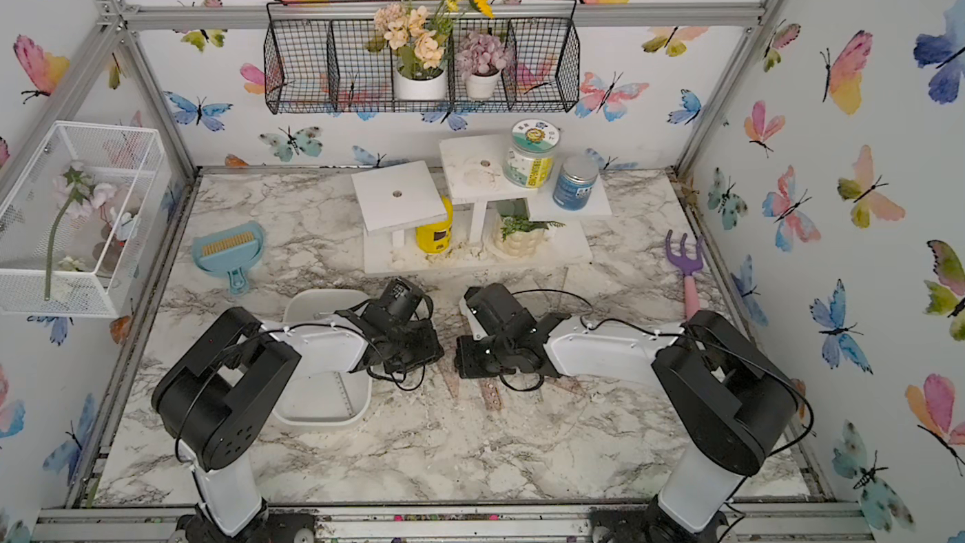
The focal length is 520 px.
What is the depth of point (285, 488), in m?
0.808
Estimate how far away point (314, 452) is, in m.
0.838
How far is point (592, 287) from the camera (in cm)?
104.0
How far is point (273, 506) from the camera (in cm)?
78.3
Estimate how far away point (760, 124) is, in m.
1.000
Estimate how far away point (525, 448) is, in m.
0.843
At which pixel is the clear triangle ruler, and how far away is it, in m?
(552, 287), 1.041 m
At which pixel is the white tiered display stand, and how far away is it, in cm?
(468, 217), 103.0 cm
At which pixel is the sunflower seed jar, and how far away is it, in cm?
(530, 165), 84.5 cm
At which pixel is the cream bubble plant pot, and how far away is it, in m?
(519, 237), 1.002 m
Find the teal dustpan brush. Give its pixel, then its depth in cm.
(229, 251), 107.3 cm
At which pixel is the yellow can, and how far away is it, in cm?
(434, 238), 102.1 cm
